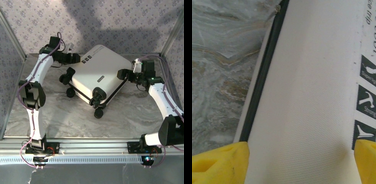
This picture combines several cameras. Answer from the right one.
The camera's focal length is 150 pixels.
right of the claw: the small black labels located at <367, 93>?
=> Yes
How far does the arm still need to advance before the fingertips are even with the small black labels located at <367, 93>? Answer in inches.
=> About 1.5 inches along the axis.
